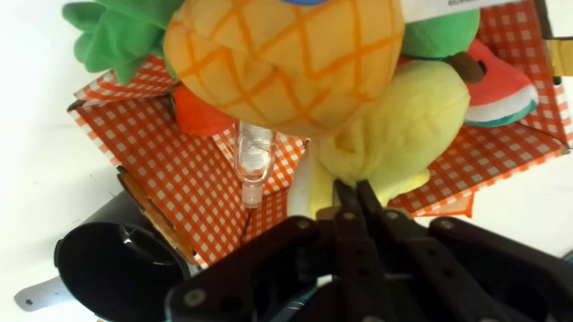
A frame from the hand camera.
(1) Tell me how far into the scene the spot at (249, 166) sits, measured from the camera. (Unit: millimeters)
Solution: 276 millimetres
(2) Assess if the spot at (243, 149) is at a larger distance from the camera than the spot at (437, 257). (yes/no)
Solution: yes
(3) What's the depth of the watermelon toy in this frame? (Unit: millimeters)
If it isn't there, say NOT_FOUND.
Solution: 200 millimetres
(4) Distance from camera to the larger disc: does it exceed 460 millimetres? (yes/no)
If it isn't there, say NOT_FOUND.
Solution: NOT_FOUND
